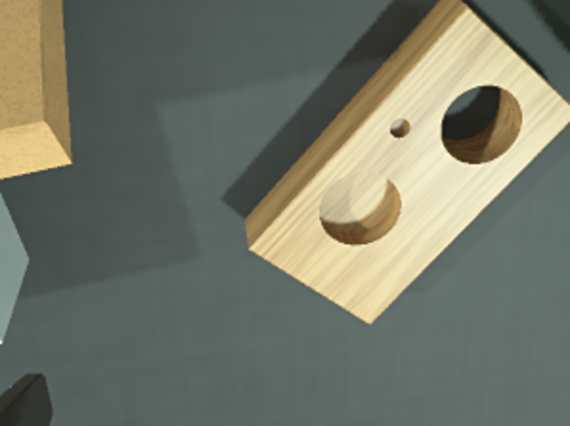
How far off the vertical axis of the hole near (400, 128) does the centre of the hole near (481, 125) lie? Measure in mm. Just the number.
25
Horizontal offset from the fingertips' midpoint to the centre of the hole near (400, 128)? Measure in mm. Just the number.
33
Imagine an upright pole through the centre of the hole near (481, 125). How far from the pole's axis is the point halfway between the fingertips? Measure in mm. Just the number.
58
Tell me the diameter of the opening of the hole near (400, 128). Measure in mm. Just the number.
6
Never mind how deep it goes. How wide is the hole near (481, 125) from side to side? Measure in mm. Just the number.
26
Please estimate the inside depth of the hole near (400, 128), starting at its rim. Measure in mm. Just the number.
3
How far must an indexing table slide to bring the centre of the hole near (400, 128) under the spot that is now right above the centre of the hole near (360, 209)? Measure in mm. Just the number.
29
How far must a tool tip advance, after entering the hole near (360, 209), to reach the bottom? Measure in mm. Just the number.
8
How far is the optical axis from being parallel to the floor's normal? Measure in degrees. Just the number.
30
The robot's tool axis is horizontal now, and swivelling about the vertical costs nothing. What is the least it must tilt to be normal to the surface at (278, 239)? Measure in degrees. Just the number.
90
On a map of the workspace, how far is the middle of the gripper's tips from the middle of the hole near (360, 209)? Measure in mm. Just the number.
33
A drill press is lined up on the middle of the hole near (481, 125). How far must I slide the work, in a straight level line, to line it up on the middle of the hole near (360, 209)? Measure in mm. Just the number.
44
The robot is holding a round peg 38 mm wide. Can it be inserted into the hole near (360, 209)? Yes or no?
no
